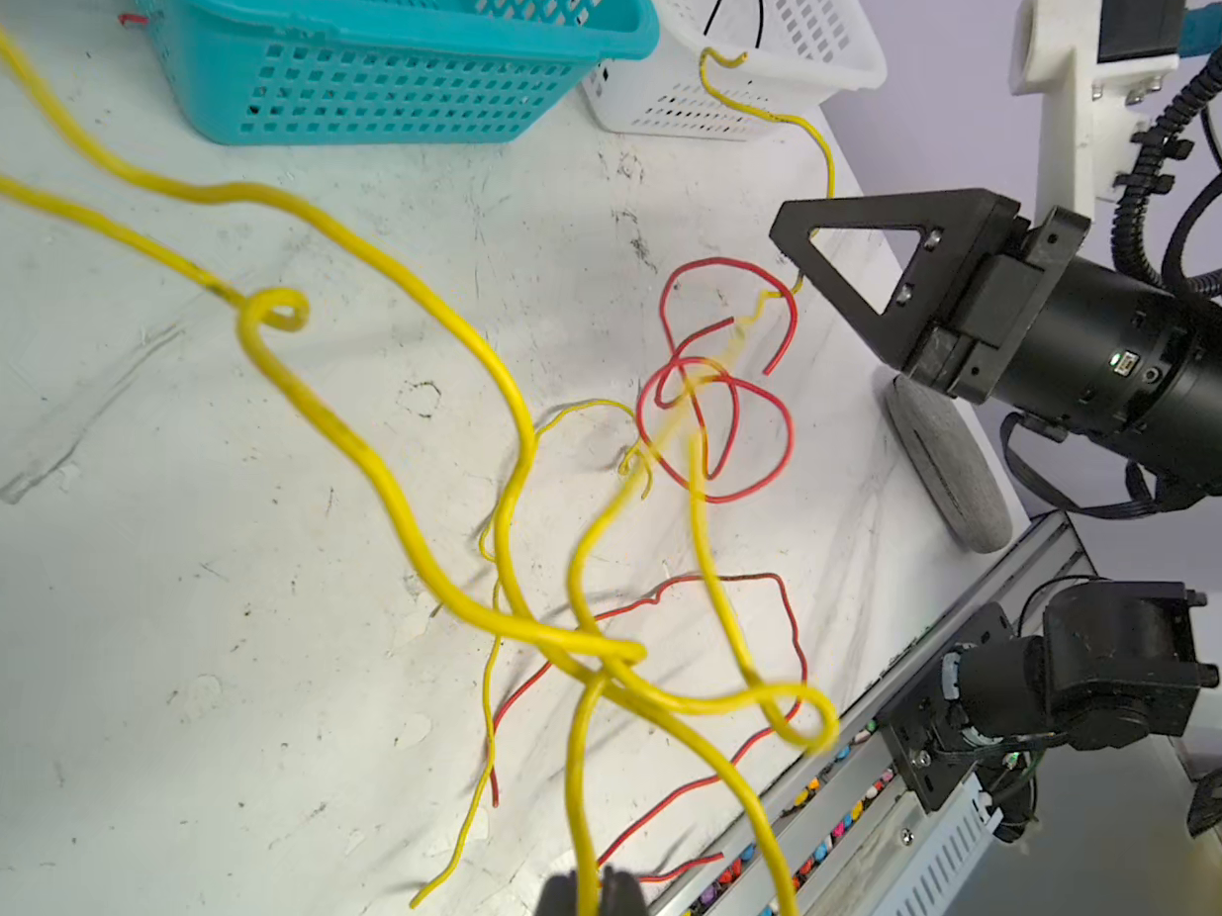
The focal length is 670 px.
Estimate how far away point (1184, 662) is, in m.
0.378
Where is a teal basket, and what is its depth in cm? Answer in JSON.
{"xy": [402, 44], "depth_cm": 27.3}
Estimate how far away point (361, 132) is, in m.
0.355
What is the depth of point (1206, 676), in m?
0.369
